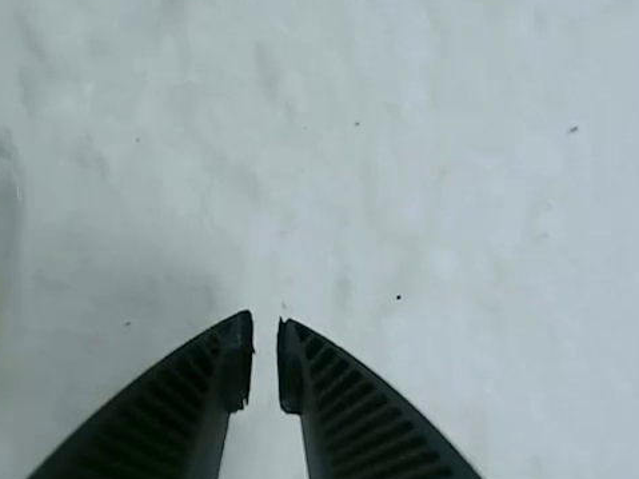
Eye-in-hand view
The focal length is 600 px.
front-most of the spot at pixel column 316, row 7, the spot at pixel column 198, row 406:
The spot at pixel column 198, row 406.
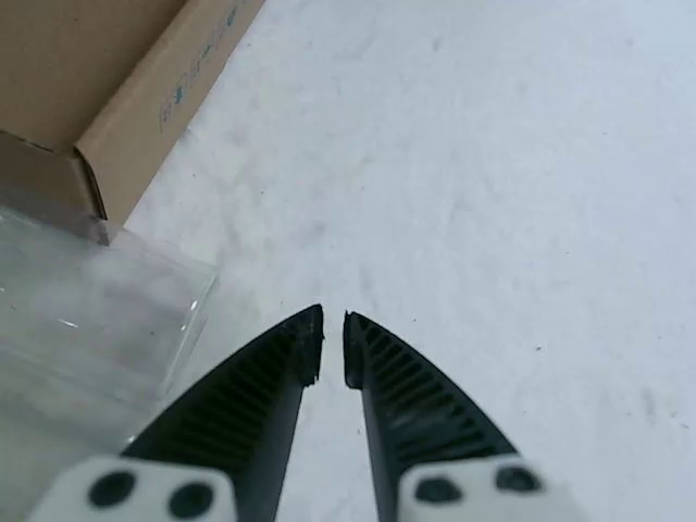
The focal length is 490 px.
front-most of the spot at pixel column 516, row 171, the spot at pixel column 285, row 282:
The spot at pixel column 285, row 282.
